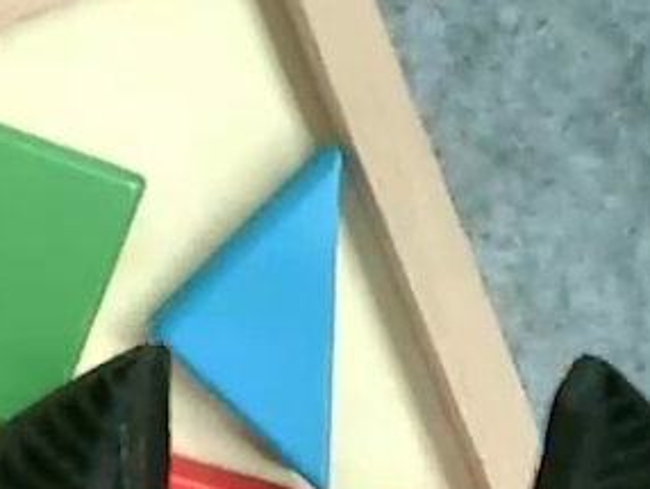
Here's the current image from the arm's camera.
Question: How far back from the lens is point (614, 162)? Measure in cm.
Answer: 15.8 centimetres

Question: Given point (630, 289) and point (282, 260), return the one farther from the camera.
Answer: point (630, 289)

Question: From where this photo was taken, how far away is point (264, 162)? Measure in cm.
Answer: 14.0 centimetres

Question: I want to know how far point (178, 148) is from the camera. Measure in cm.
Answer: 13.6 centimetres

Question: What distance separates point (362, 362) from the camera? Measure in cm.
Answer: 14.9 centimetres

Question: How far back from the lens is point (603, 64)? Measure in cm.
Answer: 15.4 centimetres

